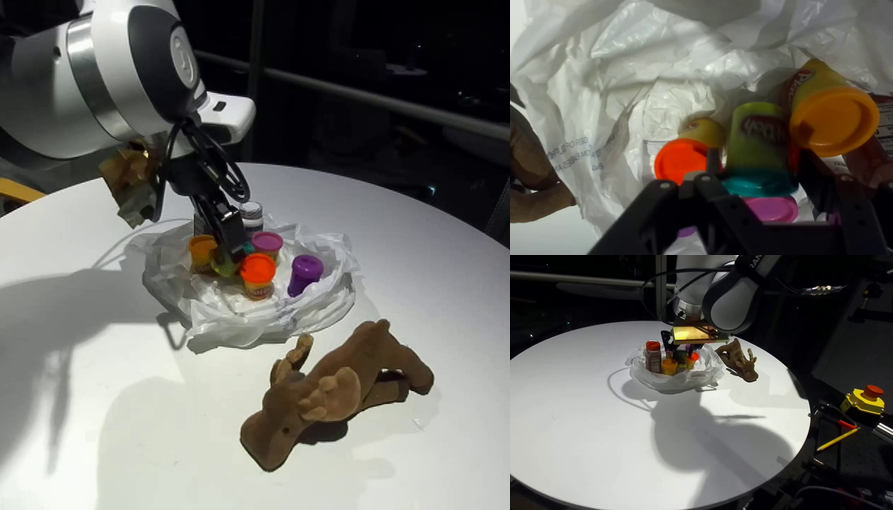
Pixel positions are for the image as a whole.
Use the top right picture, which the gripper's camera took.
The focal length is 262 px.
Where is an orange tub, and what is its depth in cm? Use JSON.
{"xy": [834, 121], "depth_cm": 16.2}
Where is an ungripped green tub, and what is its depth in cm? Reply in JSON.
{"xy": [758, 144], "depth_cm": 16.2}
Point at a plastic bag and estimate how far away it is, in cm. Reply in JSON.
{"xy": [676, 57], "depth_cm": 17.1}
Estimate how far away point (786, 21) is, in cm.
12.7
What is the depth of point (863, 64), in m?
0.17
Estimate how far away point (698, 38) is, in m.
0.17
